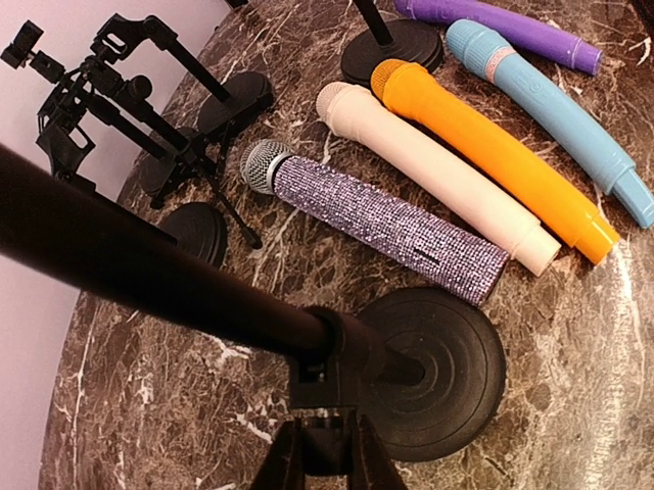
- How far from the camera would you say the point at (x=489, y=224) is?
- Its depth is about 19.8 cm.
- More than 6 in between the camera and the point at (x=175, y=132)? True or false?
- true
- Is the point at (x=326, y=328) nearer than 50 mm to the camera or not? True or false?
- false
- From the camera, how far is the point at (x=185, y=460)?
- Around 25.7 cm.
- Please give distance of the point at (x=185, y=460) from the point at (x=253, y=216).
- Somewhere around 23.8 cm.
